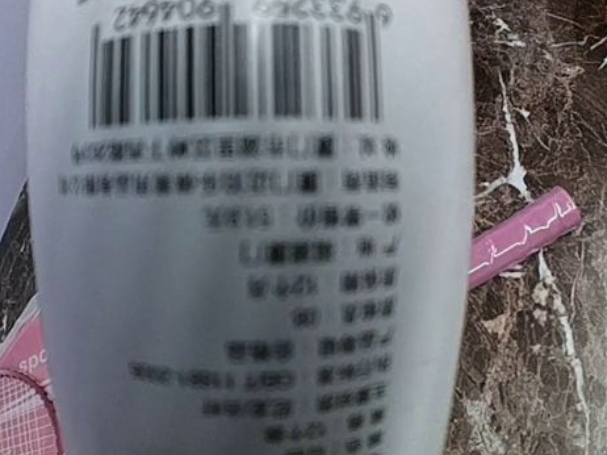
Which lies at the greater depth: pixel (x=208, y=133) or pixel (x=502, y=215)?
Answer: Pixel (x=502, y=215).
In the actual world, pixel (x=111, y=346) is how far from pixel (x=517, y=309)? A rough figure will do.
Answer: 0.26 m.
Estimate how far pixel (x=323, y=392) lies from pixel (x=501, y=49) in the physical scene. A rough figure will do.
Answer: 0.38 m.
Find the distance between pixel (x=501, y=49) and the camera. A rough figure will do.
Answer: 0.34 m.
